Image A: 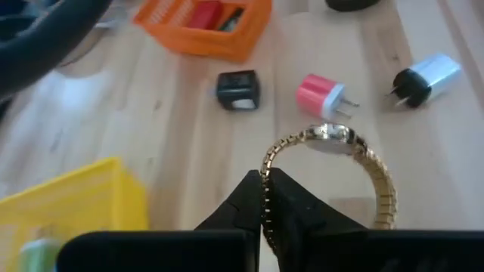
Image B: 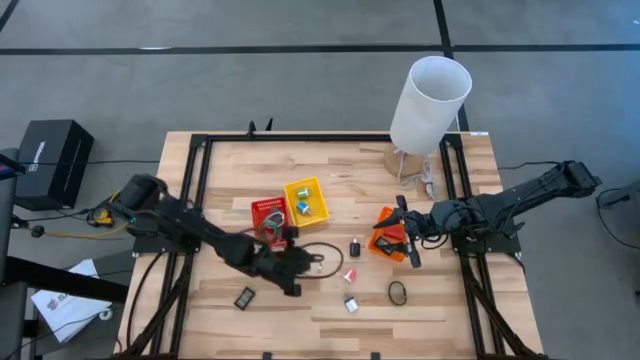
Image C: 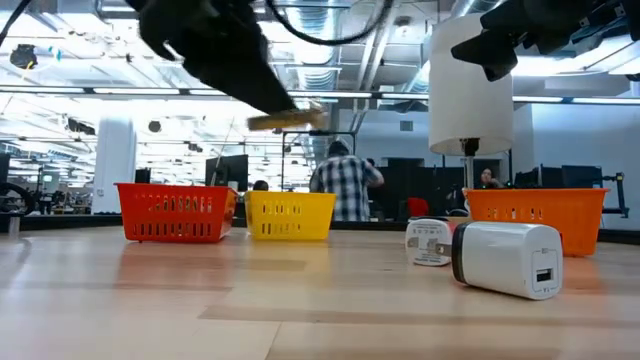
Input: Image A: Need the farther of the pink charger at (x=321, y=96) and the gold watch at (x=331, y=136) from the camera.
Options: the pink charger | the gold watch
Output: the pink charger
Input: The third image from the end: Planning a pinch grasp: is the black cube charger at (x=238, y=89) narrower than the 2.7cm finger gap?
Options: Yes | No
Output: No
